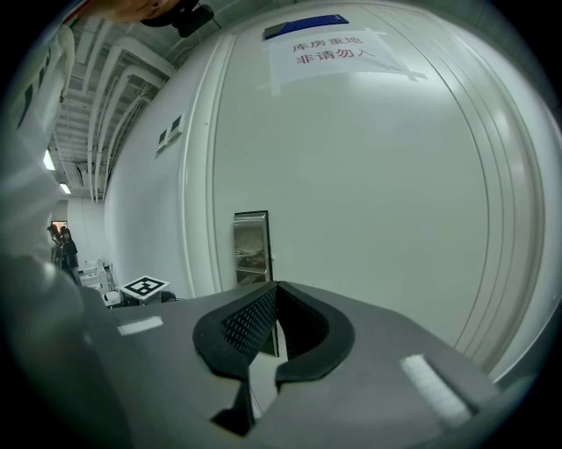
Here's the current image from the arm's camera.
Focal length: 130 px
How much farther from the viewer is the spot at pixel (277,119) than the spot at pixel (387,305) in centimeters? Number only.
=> 5.3
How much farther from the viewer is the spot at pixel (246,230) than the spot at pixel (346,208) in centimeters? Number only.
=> 4.7
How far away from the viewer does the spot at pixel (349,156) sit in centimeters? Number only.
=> 17.4
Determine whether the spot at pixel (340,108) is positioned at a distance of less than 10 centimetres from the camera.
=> No
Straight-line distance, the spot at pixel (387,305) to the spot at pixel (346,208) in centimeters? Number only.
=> 17.3
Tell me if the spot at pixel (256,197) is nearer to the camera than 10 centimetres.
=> No
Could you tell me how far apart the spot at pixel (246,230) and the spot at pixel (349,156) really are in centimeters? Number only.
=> 20.4
